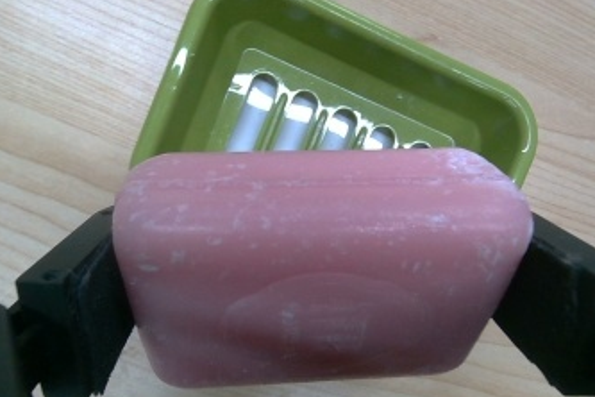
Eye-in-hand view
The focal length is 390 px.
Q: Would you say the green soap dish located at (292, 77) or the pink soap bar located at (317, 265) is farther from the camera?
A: the green soap dish
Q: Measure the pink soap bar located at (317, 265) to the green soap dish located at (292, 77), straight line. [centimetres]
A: about 10.6 centimetres
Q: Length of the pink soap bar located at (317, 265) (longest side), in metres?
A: about 0.066 metres
